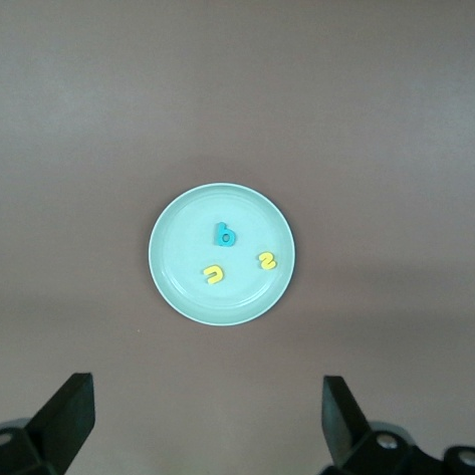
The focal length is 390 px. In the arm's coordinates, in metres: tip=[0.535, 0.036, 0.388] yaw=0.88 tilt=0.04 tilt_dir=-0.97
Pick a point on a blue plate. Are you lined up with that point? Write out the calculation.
Blue plate: at (218, 225)
Going straight down, the gripper lands at: (230, 242)
Error right in the picture: about -0.016 m
Error up in the picture: about 0.024 m
Picture right, in the arm's axes = (cos(yaw), sin(yaw)) = (cos(0.88), sin(0.88)) = (0.637, 0.771)
Picture up, in the arm's axes = (-sin(yaw), cos(yaw)) = (-0.771, 0.637)
Move = error right * picture right + error up * picture up = -0.016 * (0.637, 0.771) + 0.024 * (-0.771, 0.637) = (-0.029, 0.003) m
Goal = tip + move = (0.535, 0.036) + (-0.029, 0.003) = (0.506, 0.039) m
Length of the move = sqrt((-0.029)^2 + 0.003^2) = 0.029 m
Lined up (within 0.02 m)? 0.029 >= 0.02, so no
